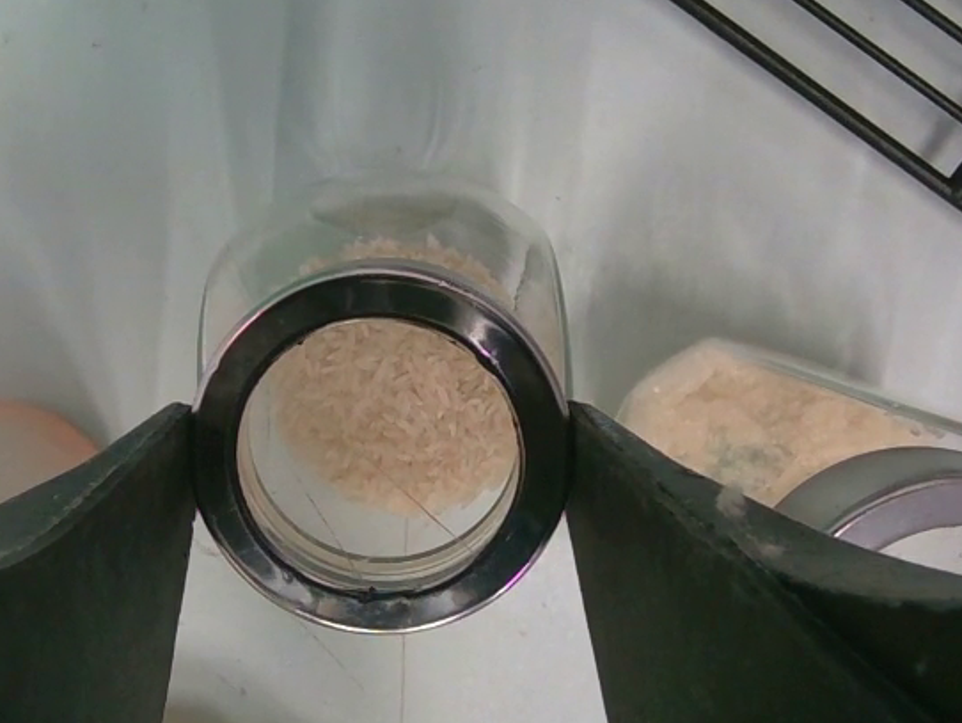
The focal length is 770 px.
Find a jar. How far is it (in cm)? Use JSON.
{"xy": [380, 388], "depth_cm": 15.7}
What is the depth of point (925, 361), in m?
0.230
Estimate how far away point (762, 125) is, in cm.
22.2
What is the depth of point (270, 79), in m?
0.226
